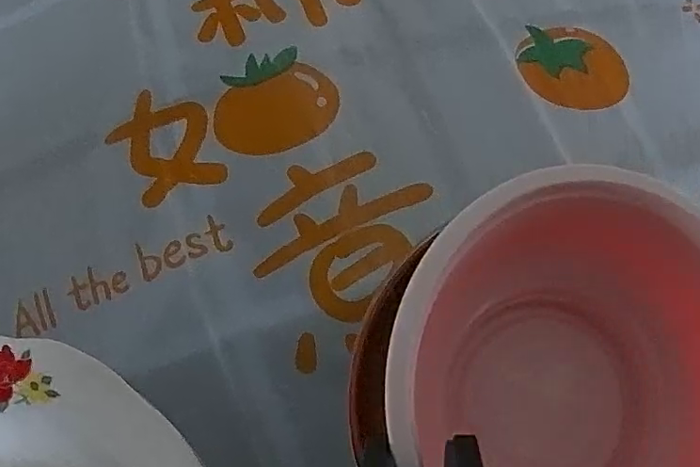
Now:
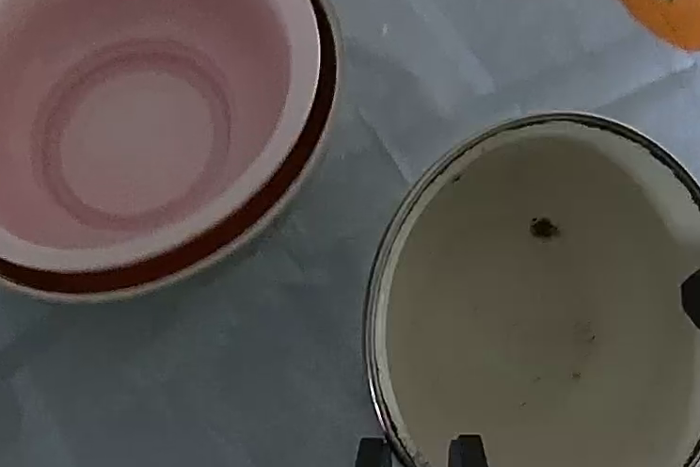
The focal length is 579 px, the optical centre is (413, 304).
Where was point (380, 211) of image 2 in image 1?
out of view
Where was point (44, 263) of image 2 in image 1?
out of view
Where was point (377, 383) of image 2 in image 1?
out of view
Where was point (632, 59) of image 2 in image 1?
out of view
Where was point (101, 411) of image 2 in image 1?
out of view
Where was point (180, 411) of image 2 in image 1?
out of view
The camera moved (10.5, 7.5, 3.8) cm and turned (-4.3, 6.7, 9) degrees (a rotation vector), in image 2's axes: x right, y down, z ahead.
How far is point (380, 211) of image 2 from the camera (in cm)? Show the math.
In image 1: out of view, so can't triangulate
Estimated depth ≈ 20.5 cm
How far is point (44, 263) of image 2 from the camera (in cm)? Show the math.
In image 1: out of view, so can't triangulate
Estimated depth ≈ 11.7 cm
